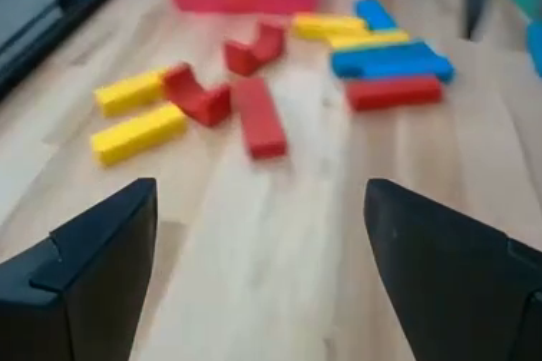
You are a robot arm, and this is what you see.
Q1. In which lateral direction, left or right, does the red block at column 372, row 95 sit relative to the gripper?
A: left
B: right
A1. B

Q2. Is the blue block at column 369, row 9 leftward or rightward of the gripper?
A: left
B: right
A2. B

Q3. How far forward must the end effector still travel before its fingertips draw level with the blue block at column 369, row 9?
A: 916 mm
B: 2008 mm
C: 190 mm
D: 418 mm
A3. D

Q4. How far ahead of the fingertips, in the direction they point, is the red block at column 372, row 95?
A: 554 mm
B: 387 mm
C: 270 mm
A4. C

